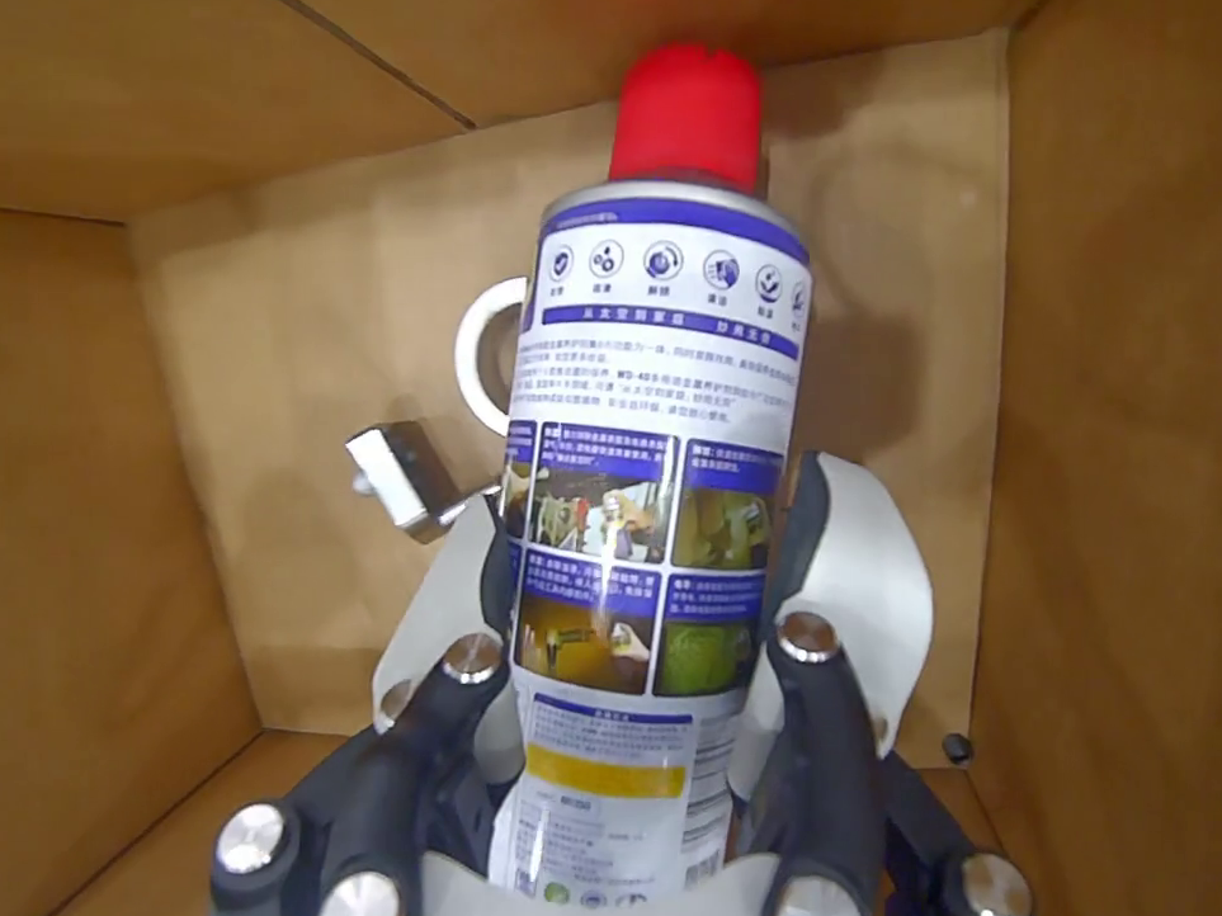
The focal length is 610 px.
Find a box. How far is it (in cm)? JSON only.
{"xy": [17, 466], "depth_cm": 17.7}
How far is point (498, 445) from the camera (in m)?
0.204
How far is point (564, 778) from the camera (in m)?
0.114
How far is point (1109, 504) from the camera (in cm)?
11.8
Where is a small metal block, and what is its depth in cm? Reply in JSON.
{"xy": [397, 481], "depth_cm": 19.0}
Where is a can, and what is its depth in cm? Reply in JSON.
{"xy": [656, 366], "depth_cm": 10.6}
